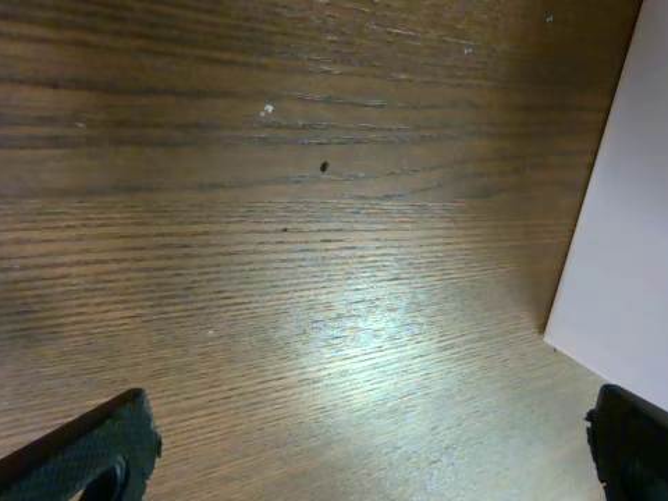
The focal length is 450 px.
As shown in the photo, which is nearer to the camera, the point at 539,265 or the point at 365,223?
the point at 365,223

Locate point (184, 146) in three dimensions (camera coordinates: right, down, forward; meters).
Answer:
(-0.033, -0.023, 0.105)

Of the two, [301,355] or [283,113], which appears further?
[301,355]

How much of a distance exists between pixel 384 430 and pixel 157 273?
4.35 inches

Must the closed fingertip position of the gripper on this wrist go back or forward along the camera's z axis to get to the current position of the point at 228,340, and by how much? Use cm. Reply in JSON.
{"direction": "forward", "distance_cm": 3.4}

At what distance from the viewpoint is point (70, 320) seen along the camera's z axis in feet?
0.35

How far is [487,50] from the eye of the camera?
0.13 meters

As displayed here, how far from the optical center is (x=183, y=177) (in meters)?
0.11

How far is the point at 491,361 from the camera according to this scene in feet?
0.64

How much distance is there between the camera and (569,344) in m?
0.19

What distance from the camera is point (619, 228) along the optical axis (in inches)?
6.57

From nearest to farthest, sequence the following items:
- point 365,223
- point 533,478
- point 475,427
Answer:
point 365,223
point 475,427
point 533,478

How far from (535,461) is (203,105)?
0.26 metres

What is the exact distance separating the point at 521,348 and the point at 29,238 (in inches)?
7.40

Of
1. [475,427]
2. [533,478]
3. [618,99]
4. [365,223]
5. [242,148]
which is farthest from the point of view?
[533,478]

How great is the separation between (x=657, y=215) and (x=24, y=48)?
0.19 metres

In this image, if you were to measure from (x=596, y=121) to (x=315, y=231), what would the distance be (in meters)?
0.12

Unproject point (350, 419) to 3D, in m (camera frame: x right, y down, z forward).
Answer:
(0.006, 0.062, 0.165)

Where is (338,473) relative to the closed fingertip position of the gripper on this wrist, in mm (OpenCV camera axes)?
(-6, 52, 79)

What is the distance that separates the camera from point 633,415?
75 millimetres

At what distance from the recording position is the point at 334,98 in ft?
0.38

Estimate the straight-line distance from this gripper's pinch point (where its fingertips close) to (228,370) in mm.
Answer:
54

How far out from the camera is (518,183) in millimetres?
160

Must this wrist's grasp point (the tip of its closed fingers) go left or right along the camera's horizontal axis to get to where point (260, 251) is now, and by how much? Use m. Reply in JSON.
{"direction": "left", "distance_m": 0.027}

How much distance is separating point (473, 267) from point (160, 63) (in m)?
0.12

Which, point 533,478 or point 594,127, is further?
point 533,478

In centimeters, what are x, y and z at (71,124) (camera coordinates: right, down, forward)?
(-5.2, -2.5, 9.4)
